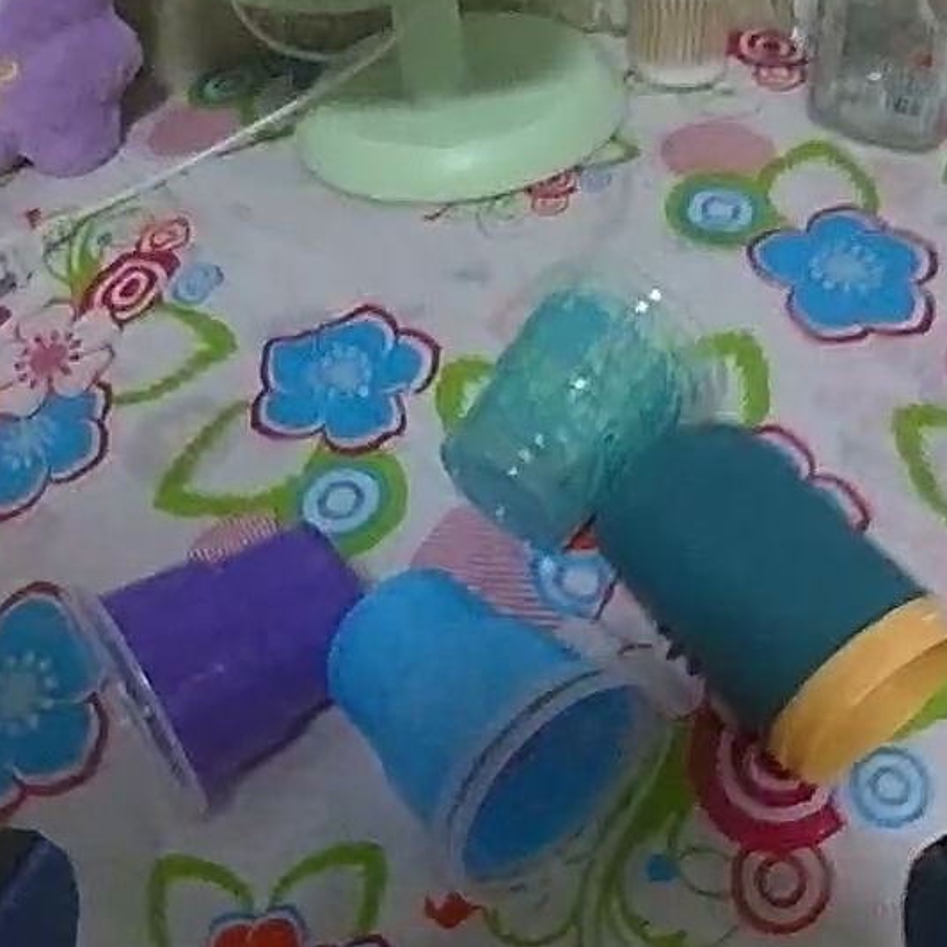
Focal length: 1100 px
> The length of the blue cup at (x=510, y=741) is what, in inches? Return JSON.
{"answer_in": 3.5}
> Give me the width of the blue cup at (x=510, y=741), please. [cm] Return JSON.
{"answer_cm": 5.9}
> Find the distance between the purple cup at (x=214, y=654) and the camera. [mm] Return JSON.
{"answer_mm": 294}
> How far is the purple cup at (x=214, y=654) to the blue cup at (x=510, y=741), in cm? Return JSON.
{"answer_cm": 9.0}
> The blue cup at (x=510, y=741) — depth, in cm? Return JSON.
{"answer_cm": 25.6}
